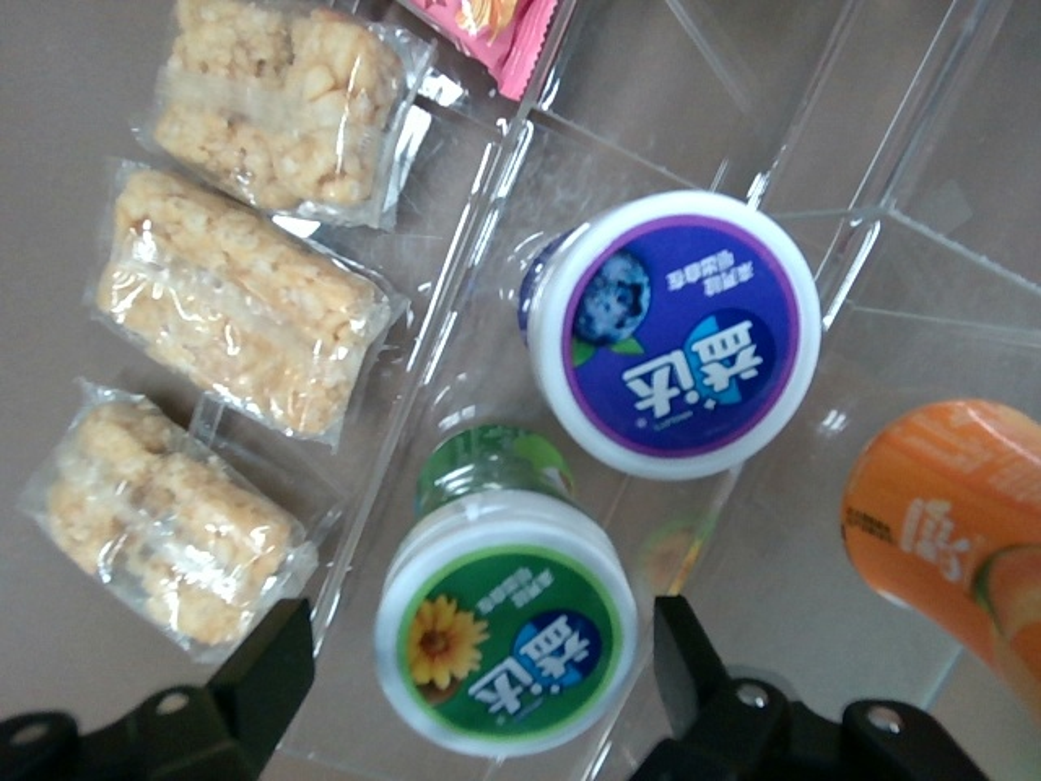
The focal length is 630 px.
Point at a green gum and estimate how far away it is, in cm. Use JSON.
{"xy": [505, 640], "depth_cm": 12.4}
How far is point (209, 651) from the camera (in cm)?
24.9
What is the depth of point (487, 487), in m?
0.138
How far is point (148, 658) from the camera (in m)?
0.306
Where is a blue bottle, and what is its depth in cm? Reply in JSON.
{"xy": [675, 331], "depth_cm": 11.3}
